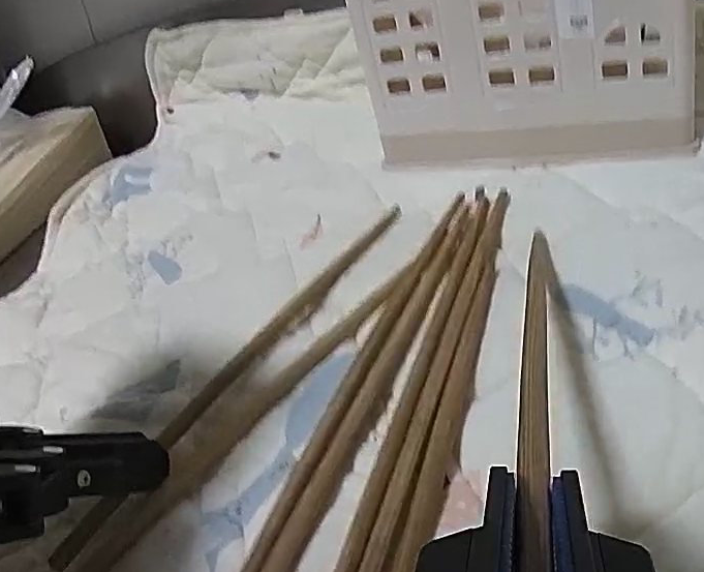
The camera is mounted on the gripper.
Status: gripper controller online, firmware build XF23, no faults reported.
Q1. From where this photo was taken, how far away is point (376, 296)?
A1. approximately 28.1 cm

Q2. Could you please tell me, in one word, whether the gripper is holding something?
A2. Yes

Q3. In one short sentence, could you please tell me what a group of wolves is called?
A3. A group of wolves is called a pack.

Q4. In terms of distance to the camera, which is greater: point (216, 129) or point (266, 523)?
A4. point (216, 129)

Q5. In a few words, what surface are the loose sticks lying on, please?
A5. A pale quilted cloth

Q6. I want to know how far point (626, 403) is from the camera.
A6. approximately 19.3 cm

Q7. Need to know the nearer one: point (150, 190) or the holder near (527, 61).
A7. the holder near (527, 61)

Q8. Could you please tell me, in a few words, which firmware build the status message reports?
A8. Build XF23

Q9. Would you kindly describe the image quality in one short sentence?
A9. The image is somewhat soft and grainy, with little fine detail.

